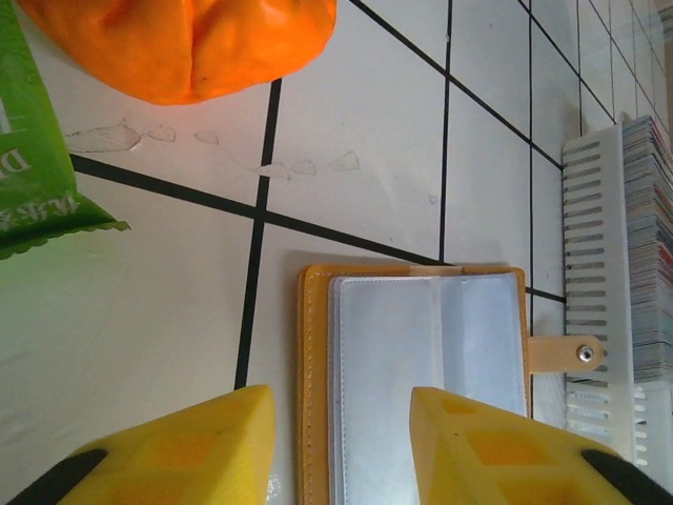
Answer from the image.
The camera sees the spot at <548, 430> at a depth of 0.069 metres.
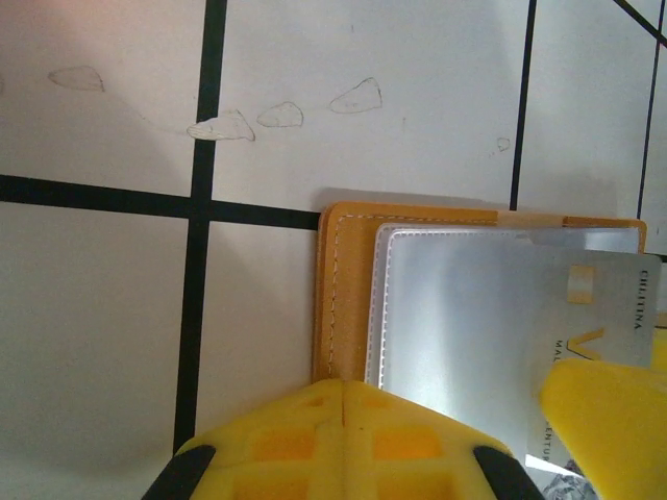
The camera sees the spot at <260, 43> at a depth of 0.081 metres.
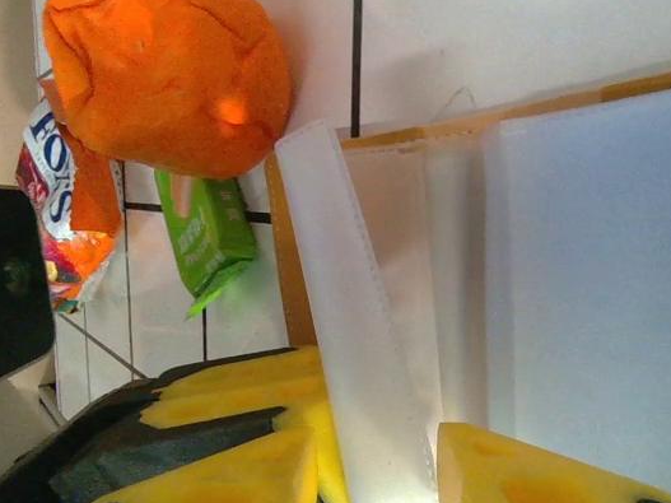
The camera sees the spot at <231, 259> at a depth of 0.182 metres.
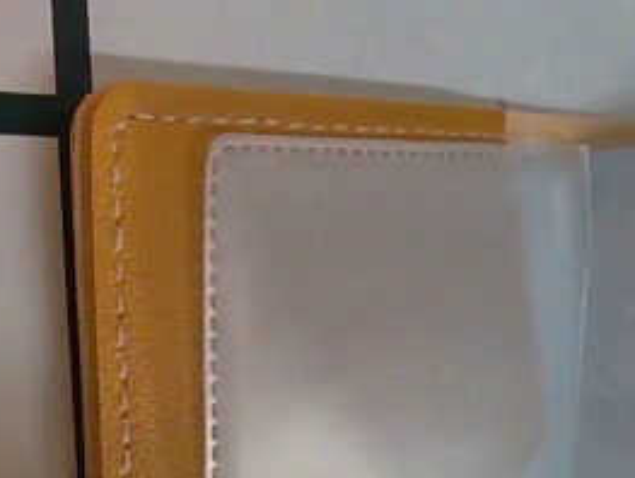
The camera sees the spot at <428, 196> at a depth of 0.115 metres.
